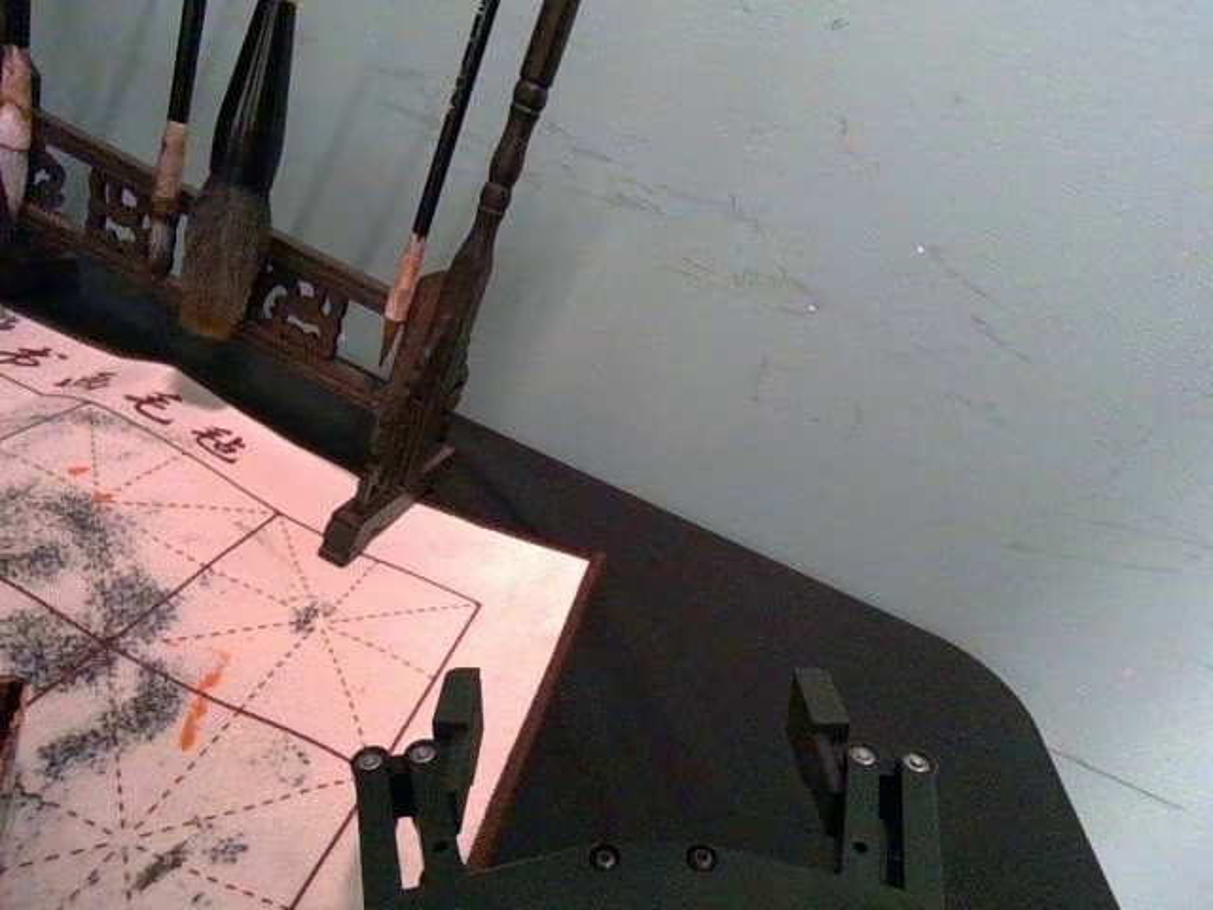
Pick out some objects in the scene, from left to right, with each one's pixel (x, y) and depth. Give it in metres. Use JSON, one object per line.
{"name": "calligraphy brush", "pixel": [171, 162], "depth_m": 0.321}
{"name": "white calligraphy felt mat", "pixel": [205, 685], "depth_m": 0.252}
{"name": "calligraphy brush", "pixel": [228, 230], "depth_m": 0.309}
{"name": "dark wooden brush stand", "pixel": [298, 304], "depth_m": 0.344}

